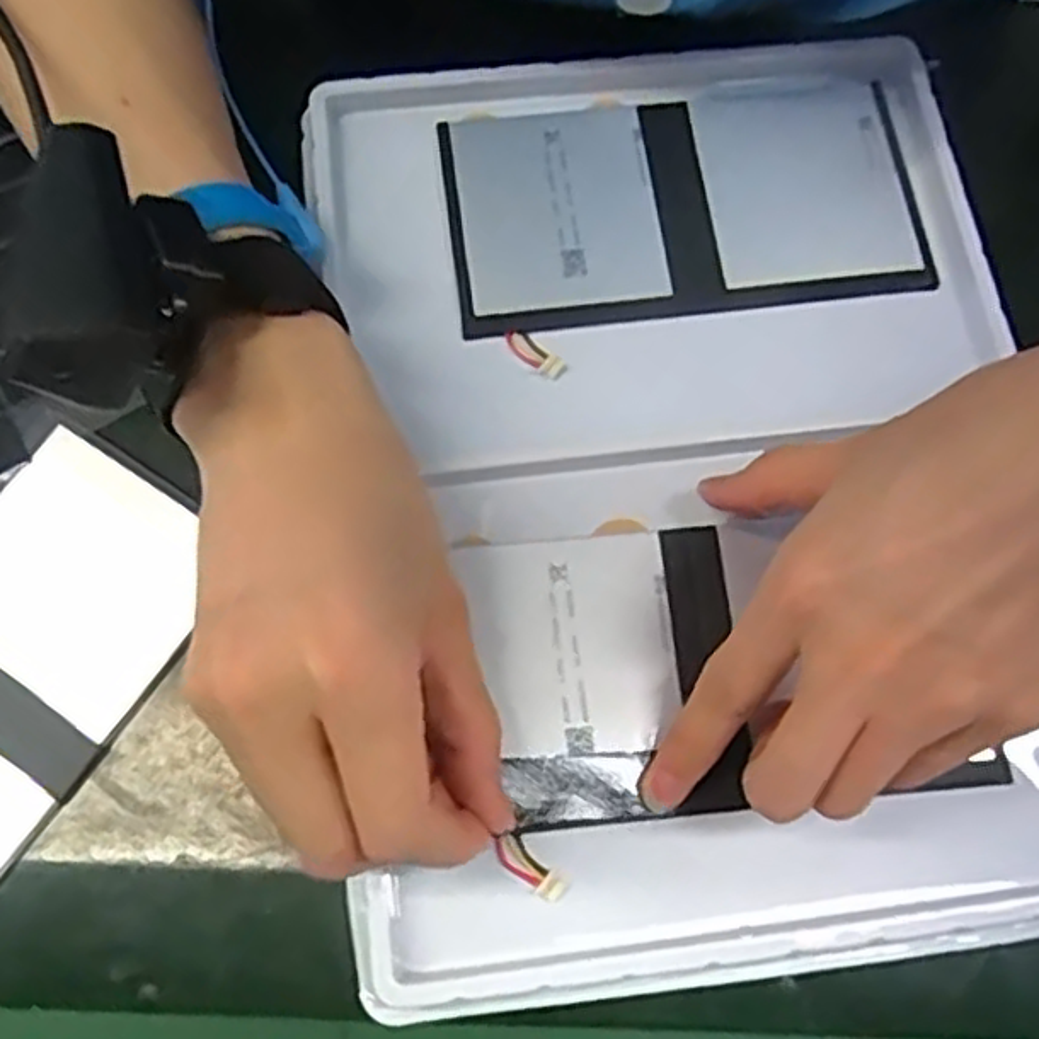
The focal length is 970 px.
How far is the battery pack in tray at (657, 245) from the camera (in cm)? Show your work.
Edge pixels: (452, 251), (912, 188)
Actual size ≈ 17.6 cm
Apparent size = √((912 - 452)² + (251 - 188)²) = 464 px
Distance = focal length · actual size / apparent size = 970 · 17.6 / 464 = 36.8 cm
